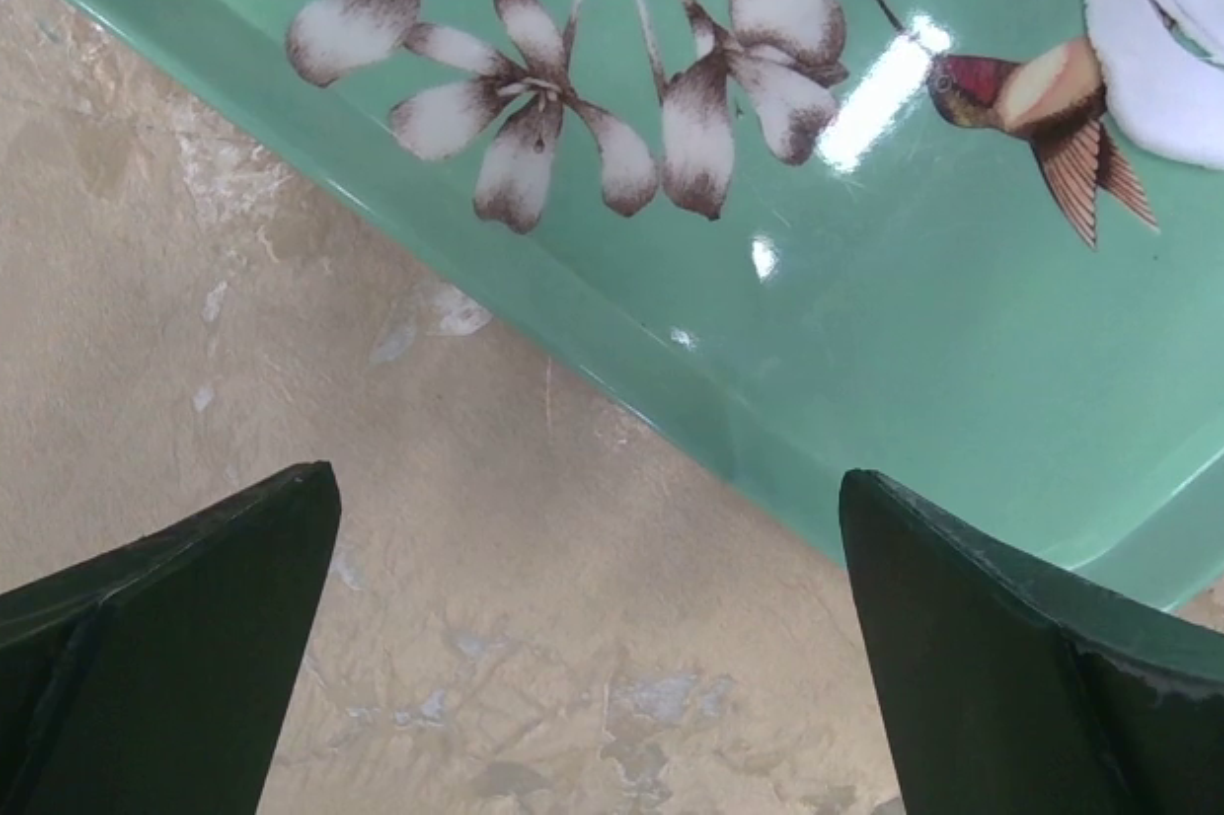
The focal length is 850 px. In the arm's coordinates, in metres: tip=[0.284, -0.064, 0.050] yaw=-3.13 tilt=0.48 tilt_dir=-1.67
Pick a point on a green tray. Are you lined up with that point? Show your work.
Green tray: at (1126, 391)
Going straight down, the gripper lands at: (582, 391)
Gap right in the picture ~ 0.129 m
Gap up in the picture ~ -0.004 m
Picture right, in the arm's axes = (cos(yaw), sin(yaw)) = (cos(-3.13), sin(-3.13)) = (-1.000, -0.012)
Picture up, in the arm's axes = (-sin(yaw), cos(yaw)) = (0.012, -1.000)
Move = gap right * picture right + gap up * picture up = 0.129 * (-1.000, -0.012) + (-0.004) * (0.012, -1.000) = (-0.129, 0.002) m
Target = tip + move = (0.284, -0.064) + (-0.129, 0.002) = (0.155, -0.062) m
Length of the move = sqrt((-0.129)**2 + 0.002**2) = 0.129 m
Lined up (within 0.02 m)? 0.129 >= 0.02, so no
